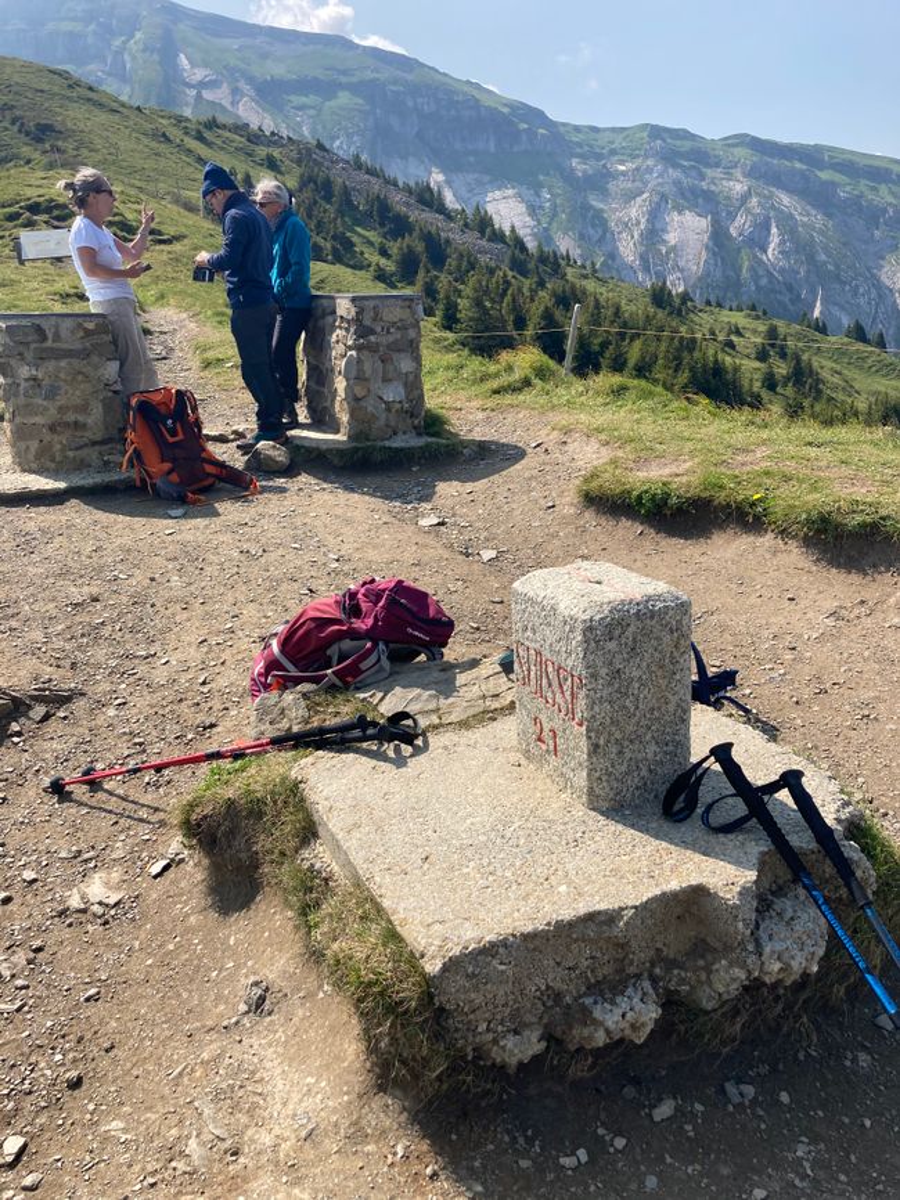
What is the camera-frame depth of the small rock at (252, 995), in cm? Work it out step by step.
Opposite edges: (260, 979), (250, 1015)
True span parallel to the image plane ~ 15.1 cm
Apparent span = sqrt((260 - 250)**2 + (1015 - 979)**2) = 37 px
Focal length ~ 900 px
Distance = focal length * true span / apparent span = 900 * 15.1 / 37 = 367.3 cm
